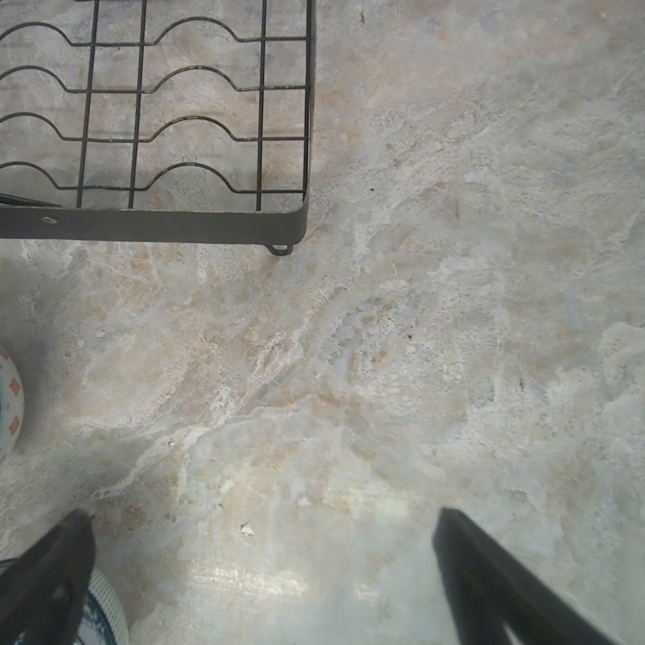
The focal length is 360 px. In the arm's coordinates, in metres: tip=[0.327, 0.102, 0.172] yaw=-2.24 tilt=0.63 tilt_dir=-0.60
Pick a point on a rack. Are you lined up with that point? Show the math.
Rack: pixel (58, 119)
Where the gripper would land if it went straight down: (284, 441)
Offset right in the picture ≈ -0.182 m
Offset up in the picture ≈ 0.231 m
Picture right, in the arm's axes = (cos(yaw), sin(yaw)) = (cos(-2.24), sin(-2.24)) = (-0.620, -0.784)
Picture up, in the arm's axes = (-sin(yaw), cos(yaw)) = (0.784, -0.620)
Move = offset right · picture right + offset up · picture up = -0.182 · (-0.620, -0.784) + 0.231 · (0.784, -0.620) = (0.294, -0.001) m
Goal = tip + move = (0.327, 0.102) + (0.294, -0.001) = (0.621, 0.101) m
Length of the move = √(0.294² + (-0.001)²) = 0.294 m
Lined up (within 0.02 m)? 0.294 ≥ 0.02, so no
